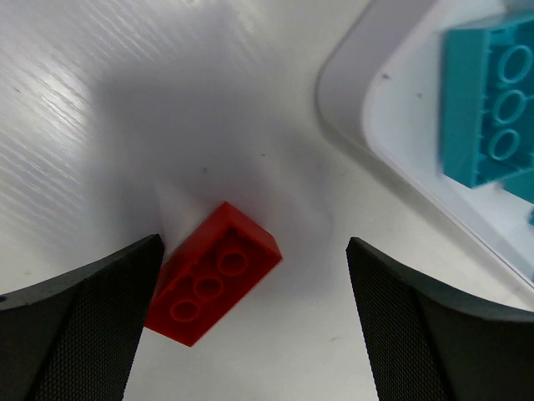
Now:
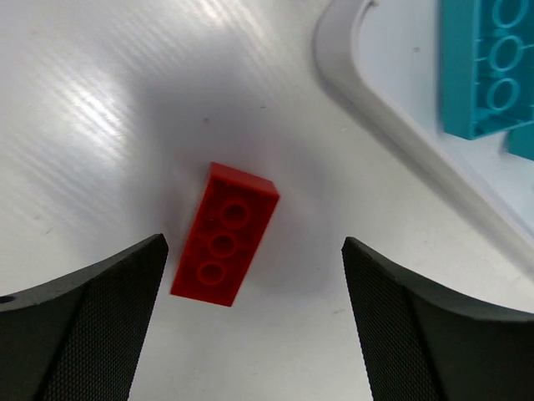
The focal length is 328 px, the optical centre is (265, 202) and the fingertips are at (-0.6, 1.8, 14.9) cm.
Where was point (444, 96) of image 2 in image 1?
[446, 142]
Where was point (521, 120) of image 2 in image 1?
[520, 167]
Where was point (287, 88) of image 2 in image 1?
[288, 136]
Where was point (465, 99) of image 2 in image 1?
[467, 146]
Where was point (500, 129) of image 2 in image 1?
[500, 177]
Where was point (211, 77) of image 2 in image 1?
[209, 130]
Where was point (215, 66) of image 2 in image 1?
[214, 119]
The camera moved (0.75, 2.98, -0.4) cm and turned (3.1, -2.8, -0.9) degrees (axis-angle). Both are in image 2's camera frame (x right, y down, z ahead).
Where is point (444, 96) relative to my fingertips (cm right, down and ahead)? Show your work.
In image 1: (446, 142)
Lens distortion: small
Without the rotation = (446, 142) rotated by (-3.1, 2.8, 0.9) degrees = (467, 162)
Parallax in y = 162 - 96 = 66 px
Pixels from centre = 162 - 202 = -40 px
Depth = (focal length * move down - pixels from centre * move ahead) / parallax = (328 * 2.98 - (-40) * (-0.4)) / 66 = (977.44 - 16) / 66 = 961.44 / 66 = 14.6 cm
Right of the camera ≈ 8.1 cm
Down from the camera ≈ -4.8 cm
From the fingertips = (right, down, depth) - fingertips = (8.1, -4.8, 14.6) - (-0.6, 1.8, 14.9) = (8.7, -6.6, -0.3) cm
Would the fingertips close on that exact spot? no
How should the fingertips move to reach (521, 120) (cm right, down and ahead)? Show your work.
In image 1: (520, 167)
Lens distortion: small
Without the rotation = (520, 167) rotated by (-3.1, 2.8, 0.9) degrees = (546, 188)
Parallax in y = 188 - 120 = 68 px
Pixels from centre = 188 - 202 = -14 px
Depth = (focal length * move down - pixels from centre * move ahead) / parallax = (328 * 2.98 - (-14) * (-0.4)) / 68 = (977.44 - 5.6) / 68 = 971.84 / 68 = 14.3 cm
Right of the camera = (x - centre x) * depth / focal length = (521 - 265) * 14.3 / 328 = 11.2 cm
Down from the camera = (y - centre y) * depth / focal length = (120 - 202) * 14.3 / 328 = -3.6 cm
From the fingertips = (right, down, depth) - fingertips = (11.2, -3.6, 14.3) - (-0.6, 1.8, 14.9) = (11.8, -5.4, -0.6) cm
Would the fingertips close on that exact spot? no
